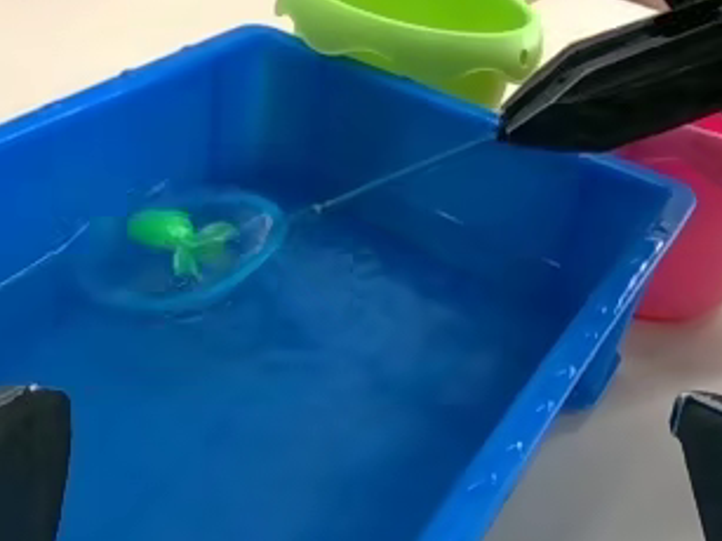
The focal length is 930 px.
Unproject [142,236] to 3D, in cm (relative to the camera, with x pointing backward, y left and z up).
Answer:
(-34.2, 8.1, 1.2)

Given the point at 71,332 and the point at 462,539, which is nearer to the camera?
the point at 462,539

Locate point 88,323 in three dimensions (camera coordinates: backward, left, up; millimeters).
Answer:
(-310, 92, -18)

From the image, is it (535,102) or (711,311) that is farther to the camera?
(711,311)

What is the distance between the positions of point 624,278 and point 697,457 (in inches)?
6.63

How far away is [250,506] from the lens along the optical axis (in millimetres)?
258

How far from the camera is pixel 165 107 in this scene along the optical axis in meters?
0.349

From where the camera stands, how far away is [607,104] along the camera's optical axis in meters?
0.265

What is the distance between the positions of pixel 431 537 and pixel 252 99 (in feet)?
0.816

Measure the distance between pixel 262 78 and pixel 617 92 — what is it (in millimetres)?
173

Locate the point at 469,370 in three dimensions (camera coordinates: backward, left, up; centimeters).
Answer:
(-32.8, -3.8, -3.6)

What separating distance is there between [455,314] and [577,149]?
0.318 ft

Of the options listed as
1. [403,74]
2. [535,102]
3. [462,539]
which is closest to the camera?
[462,539]

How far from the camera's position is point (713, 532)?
92mm

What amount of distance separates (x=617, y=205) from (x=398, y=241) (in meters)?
0.095

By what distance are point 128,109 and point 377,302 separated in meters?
0.114

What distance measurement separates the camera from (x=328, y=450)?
0.282 m

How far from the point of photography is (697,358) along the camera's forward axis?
1.233ft

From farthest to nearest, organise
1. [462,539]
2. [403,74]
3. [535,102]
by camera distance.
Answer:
[403,74] → [535,102] → [462,539]

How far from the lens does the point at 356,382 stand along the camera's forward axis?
0.311 meters

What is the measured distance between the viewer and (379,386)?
0.311 meters

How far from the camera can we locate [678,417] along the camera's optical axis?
0.332ft
